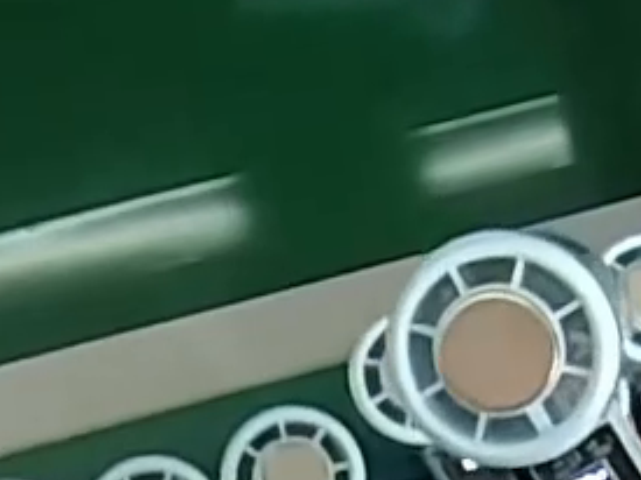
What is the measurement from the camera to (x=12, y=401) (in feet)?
2.018

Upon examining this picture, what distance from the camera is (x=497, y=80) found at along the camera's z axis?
896 mm

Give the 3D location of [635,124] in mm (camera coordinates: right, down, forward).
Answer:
(218, -80, 908)

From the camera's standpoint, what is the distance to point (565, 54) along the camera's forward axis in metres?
0.899

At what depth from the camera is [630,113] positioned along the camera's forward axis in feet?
2.971

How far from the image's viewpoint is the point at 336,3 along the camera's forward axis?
28.30 inches

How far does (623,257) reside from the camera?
1.861 feet

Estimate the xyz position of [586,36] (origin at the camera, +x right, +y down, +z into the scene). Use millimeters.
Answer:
(181, -139, 894)

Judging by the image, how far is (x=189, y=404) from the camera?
2.056ft

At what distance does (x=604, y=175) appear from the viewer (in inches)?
36.05

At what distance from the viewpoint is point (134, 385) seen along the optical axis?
623mm
